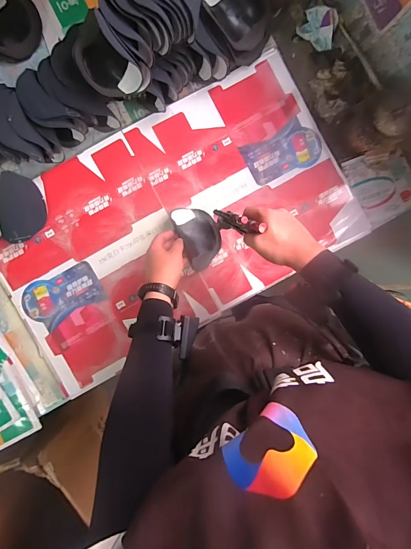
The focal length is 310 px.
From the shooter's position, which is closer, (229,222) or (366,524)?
(366,524)

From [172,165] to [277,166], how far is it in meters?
0.241

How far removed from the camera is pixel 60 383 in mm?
742

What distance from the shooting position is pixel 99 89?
55.1 cm

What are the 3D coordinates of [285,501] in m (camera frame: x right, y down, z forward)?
(0.055, 0.155, 0.244)

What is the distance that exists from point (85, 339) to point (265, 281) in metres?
0.430

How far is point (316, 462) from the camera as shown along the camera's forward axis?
0.845 ft

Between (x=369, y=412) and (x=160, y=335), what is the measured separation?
0.289 meters

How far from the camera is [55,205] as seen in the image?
2.244 feet

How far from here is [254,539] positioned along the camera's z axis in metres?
0.240

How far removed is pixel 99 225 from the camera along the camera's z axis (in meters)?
0.699

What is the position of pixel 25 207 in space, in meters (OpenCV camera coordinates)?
(-0.385, -0.147, 0.648)

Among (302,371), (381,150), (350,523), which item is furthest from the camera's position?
(381,150)

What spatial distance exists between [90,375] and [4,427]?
22.7 cm

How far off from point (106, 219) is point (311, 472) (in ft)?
1.986

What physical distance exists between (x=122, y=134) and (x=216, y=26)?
0.966 feet

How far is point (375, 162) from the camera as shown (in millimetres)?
703

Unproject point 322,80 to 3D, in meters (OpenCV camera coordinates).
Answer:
(0.272, -0.455, 0.686)

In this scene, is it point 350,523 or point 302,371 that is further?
point 302,371

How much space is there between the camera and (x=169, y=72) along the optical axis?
61.2cm

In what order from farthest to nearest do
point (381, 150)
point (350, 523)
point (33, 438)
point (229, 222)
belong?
point (33, 438) > point (381, 150) > point (229, 222) > point (350, 523)

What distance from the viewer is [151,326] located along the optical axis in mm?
504

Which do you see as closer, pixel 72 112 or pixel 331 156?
pixel 72 112
